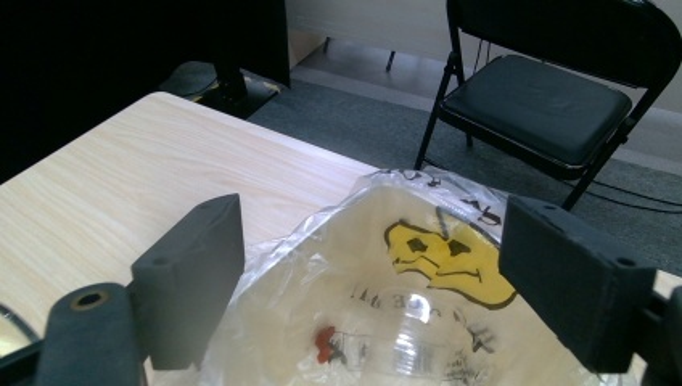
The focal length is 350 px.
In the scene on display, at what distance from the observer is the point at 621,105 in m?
0.942

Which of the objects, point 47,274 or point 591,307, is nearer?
point 591,307

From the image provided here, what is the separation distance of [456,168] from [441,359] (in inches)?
46.36

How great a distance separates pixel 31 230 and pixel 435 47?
161.5 centimetres

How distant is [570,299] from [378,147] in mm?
1427

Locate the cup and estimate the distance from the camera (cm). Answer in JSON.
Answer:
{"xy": [419, 338], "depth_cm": 29.7}

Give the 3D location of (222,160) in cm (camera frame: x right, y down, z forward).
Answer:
(-16.1, -4.5, 48.0)

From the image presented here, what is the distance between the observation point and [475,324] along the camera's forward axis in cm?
24.9

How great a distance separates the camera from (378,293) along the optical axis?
30.2 centimetres

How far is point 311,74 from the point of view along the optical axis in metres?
1.894

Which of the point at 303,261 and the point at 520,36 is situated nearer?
the point at 303,261

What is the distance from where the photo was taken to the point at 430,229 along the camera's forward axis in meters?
0.225

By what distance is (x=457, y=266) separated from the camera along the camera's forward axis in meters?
0.232

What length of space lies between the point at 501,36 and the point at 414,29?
93.3 centimetres

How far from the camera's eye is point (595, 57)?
2.175 feet

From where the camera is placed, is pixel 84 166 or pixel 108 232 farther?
pixel 84 166

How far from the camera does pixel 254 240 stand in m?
0.389

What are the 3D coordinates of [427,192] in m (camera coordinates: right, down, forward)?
(0.055, 0.000, 0.221)
